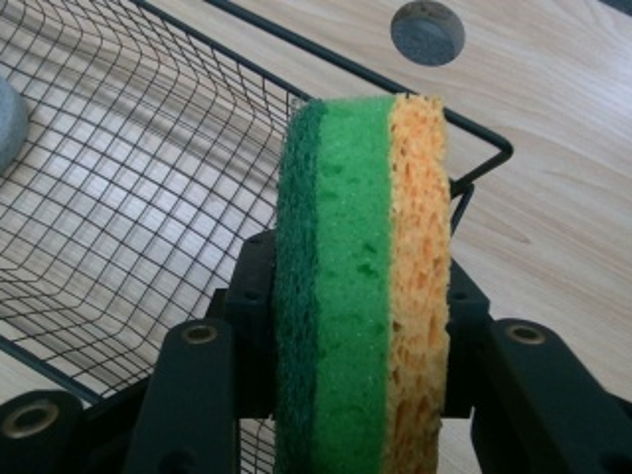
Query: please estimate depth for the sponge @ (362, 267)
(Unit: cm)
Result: 6.5 centimetres, roughly.
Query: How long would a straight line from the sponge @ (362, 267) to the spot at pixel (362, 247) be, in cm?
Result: About 0.3 centimetres, straight-line.
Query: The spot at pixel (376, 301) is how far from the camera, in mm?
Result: That's 65 millimetres.
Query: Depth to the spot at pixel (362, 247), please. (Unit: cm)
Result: Depth: 6.6 centimetres.
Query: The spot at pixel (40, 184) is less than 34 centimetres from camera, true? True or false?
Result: True.
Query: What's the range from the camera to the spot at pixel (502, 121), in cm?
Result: Close to 27.4 centimetres.
